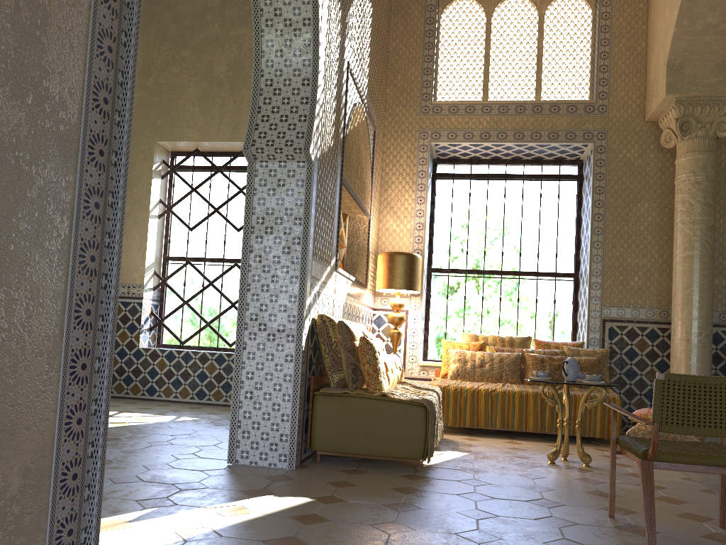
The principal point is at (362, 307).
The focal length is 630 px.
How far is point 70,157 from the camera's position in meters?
2.59

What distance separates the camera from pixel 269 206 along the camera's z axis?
6437 mm

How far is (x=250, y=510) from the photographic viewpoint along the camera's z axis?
4687 millimetres

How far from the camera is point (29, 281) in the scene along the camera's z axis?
2.38m

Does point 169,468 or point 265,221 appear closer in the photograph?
point 169,468

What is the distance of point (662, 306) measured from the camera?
10.5 m

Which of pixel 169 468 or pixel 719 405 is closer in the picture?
pixel 719 405

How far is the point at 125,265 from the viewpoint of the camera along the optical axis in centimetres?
1209

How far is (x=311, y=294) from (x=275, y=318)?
530mm

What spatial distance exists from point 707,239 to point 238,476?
7.89 m

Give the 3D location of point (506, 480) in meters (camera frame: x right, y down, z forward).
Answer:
(1.44, 1.74, 6.31)

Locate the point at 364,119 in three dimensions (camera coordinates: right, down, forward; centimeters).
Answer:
(3, -279, 933)

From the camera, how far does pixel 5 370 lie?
228 centimetres

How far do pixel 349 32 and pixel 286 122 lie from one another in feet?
7.60

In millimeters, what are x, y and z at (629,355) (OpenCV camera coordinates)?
(4460, 808, 10518)

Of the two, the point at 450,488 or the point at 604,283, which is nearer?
the point at 450,488

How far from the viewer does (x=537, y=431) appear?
9.49 metres

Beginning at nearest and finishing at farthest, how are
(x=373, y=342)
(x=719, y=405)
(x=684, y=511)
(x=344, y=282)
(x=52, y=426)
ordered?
(x=52, y=426), (x=719, y=405), (x=684, y=511), (x=373, y=342), (x=344, y=282)

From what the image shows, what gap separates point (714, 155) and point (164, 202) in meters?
9.76

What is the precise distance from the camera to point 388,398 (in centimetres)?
649

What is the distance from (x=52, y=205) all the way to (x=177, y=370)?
31.8 feet

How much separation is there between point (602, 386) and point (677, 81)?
5.48 meters

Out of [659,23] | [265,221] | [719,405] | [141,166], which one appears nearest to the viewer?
[719,405]
